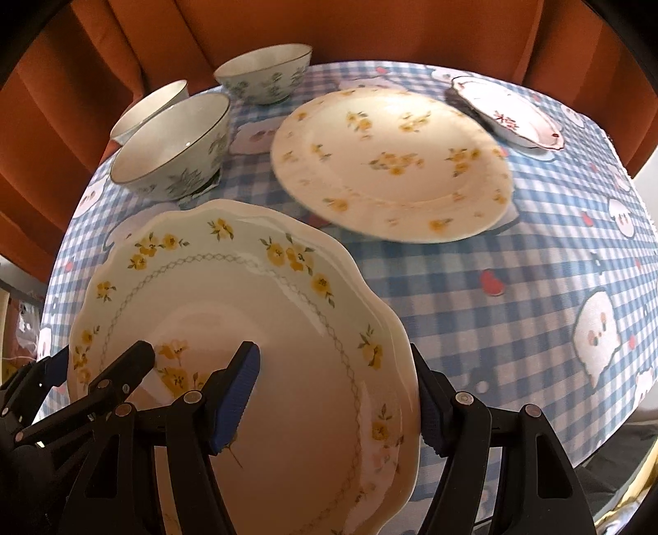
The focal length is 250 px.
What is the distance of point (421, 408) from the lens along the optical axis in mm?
79

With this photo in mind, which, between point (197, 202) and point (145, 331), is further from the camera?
point (197, 202)

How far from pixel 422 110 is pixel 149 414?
31.0 centimetres

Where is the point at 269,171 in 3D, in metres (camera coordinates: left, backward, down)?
(0.054, -0.218, -0.104)

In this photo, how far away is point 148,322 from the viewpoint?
128mm

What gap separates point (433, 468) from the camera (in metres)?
0.119

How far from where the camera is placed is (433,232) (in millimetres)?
141

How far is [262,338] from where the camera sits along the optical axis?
0.122 metres

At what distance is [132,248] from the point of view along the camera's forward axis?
0.400ft

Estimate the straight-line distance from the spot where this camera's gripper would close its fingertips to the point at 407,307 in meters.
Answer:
0.064

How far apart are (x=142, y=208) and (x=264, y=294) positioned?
0.732 ft

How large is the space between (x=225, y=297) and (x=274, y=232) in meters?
0.046

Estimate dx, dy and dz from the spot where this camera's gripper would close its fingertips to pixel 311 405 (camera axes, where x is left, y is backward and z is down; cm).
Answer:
(0.8, 2.1, 2.1)

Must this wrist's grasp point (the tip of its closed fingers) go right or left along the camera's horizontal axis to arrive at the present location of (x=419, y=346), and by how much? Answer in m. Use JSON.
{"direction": "right", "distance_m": 0.058}

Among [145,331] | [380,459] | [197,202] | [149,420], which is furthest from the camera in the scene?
[197,202]

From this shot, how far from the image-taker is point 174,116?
0.607ft

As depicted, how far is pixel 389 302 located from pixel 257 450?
0.120m

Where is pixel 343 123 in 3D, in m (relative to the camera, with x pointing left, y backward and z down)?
(-0.016, -0.214, -0.157)

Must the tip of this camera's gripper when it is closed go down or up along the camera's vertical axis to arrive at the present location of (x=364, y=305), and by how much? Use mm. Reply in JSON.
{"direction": "up", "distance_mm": 27}

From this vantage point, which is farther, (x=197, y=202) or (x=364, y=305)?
(x=197, y=202)

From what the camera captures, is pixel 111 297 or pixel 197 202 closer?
pixel 111 297

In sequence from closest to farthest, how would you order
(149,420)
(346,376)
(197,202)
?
(149,420), (346,376), (197,202)

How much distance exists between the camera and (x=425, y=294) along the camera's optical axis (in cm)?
16.3

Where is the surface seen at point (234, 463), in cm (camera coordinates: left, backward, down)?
(4.8, -10.0, 9.3)

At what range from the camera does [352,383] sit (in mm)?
104

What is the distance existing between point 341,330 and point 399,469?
6.3cm

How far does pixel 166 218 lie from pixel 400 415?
15.4 cm
